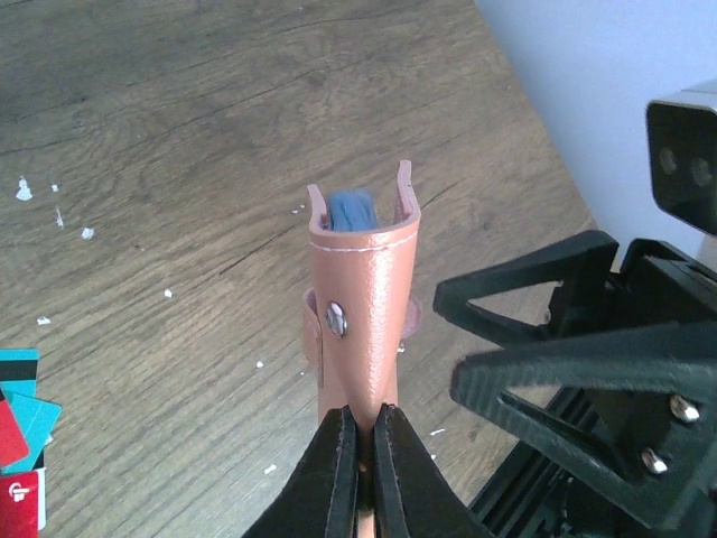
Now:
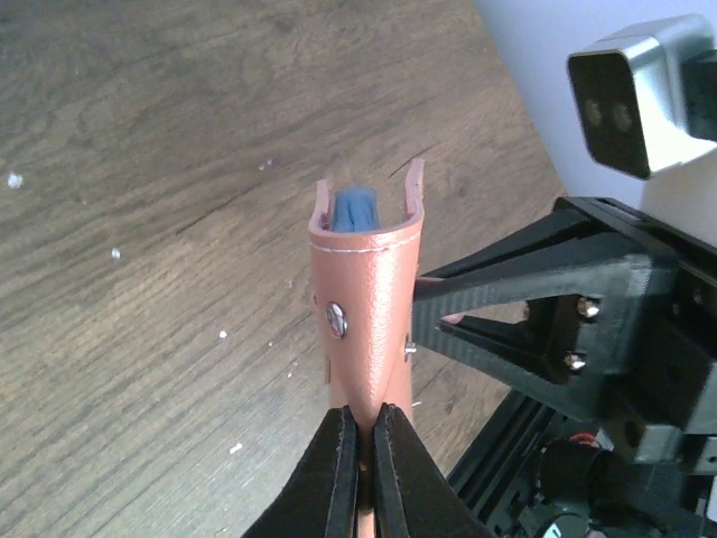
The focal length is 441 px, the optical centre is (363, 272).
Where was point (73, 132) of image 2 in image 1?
[134, 189]
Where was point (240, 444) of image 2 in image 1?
[274, 465]
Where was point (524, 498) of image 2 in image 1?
[550, 527]
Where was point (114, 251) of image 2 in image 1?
[167, 291]
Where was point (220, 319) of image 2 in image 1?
[257, 351]
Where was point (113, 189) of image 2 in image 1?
[166, 237]
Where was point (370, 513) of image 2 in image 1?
moved
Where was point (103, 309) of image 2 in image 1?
[157, 343]
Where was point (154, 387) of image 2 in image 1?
[198, 412]
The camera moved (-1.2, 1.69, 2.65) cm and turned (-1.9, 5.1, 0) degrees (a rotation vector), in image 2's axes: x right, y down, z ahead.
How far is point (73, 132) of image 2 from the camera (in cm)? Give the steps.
Match in image 1: (134, 189)
Lens distortion: small
Corrected for the turn = (134, 189) rotated by (1.9, -5.1, 0) degrees = (80, 169)
Disparity in y = 169 − 132 = 37 px
Pixels from centre = 169 − 272 = -103 px
Depth = (focal length × move down − pixels from centre × move ahead) / disparity = (441 × 1.69 − (-103) × 2.65) / 37 = (745.29 − (-272.95)) / 37 = 1018.24 / 37 = 27.5 cm
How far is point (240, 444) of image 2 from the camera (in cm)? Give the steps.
Match in image 1: (274, 465)
Lens distortion: small
Corrected for the turn = (274, 465) rotated by (1.9, -5.1, 0) degrees = (234, 452)
Disparity in y = 452 − 444 = 8 px, too small to triangulate
Depth ≈ 30.2 cm
